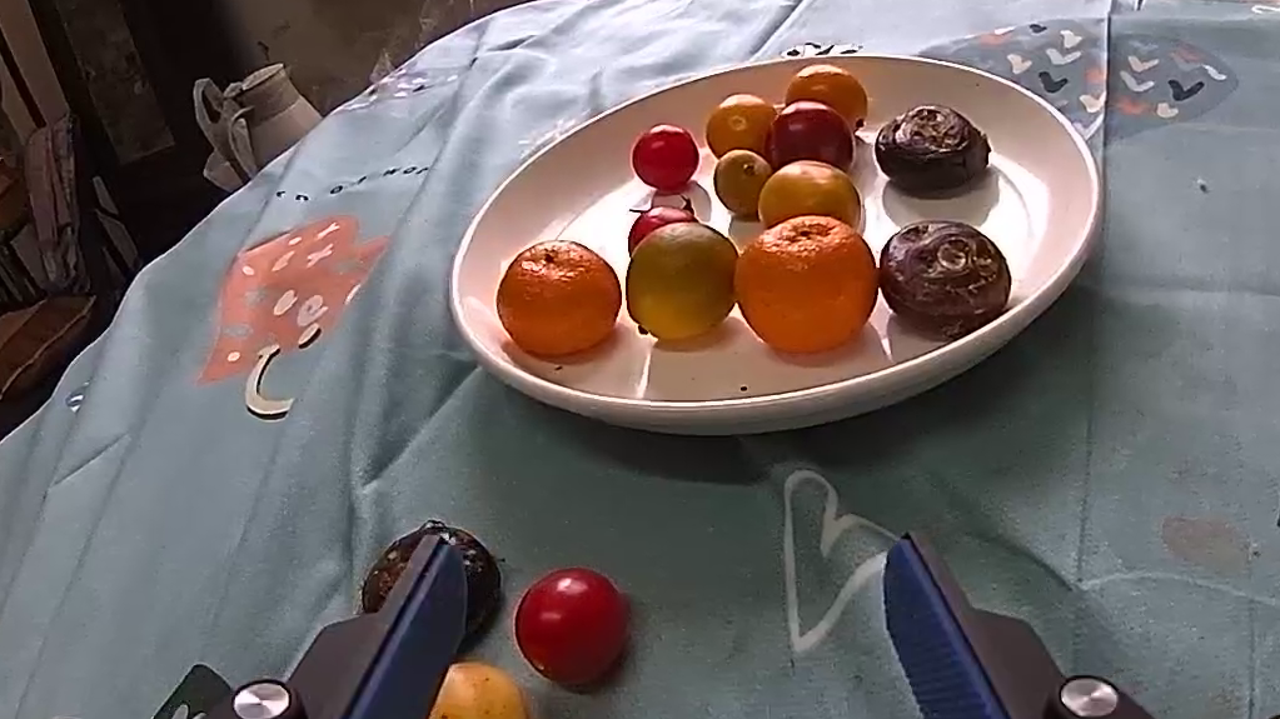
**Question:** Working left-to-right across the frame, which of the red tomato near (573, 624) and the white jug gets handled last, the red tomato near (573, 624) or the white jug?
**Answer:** The red tomato

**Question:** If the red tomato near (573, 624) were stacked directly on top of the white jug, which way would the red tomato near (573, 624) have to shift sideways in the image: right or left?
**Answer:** Left

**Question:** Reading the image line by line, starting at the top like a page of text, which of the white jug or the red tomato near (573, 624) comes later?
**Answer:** The red tomato

